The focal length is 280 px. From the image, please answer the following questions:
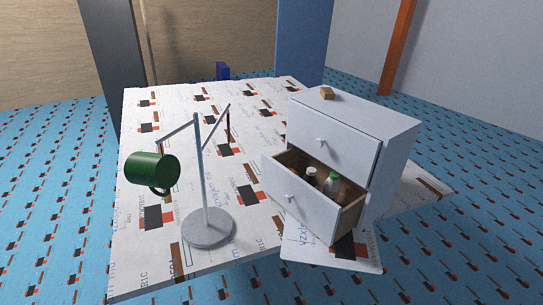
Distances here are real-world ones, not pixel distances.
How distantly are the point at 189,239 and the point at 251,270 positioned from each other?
818 millimetres

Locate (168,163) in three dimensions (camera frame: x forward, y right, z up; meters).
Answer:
(0.574, -0.213, -0.022)

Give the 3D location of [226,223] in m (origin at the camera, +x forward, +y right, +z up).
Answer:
(0.827, -0.133, -0.213)

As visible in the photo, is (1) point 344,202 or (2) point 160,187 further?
(1) point 344,202

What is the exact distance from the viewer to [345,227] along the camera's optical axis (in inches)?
31.04

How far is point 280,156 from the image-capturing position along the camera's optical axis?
3.129 ft

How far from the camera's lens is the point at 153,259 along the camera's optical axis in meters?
0.727

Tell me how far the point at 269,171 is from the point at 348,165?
0.255 m

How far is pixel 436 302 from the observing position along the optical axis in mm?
1380

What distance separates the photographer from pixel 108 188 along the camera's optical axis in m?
1.964

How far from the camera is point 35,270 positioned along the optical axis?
4.644 feet

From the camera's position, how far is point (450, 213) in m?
1.928

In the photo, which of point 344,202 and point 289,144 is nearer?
point 344,202

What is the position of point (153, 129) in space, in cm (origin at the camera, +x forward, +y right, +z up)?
(131.5, -56.4, 11.1)

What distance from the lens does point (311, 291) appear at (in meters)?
1.395

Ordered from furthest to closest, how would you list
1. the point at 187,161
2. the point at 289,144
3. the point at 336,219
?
the point at 187,161, the point at 289,144, the point at 336,219

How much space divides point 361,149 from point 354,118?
8.9 cm

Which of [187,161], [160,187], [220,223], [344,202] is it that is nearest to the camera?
[160,187]

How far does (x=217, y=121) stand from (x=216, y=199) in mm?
318

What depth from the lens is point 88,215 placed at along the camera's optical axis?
174.2cm

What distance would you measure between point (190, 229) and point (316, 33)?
2367 mm

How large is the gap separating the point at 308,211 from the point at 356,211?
13.5 cm

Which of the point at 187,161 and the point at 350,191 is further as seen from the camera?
the point at 187,161
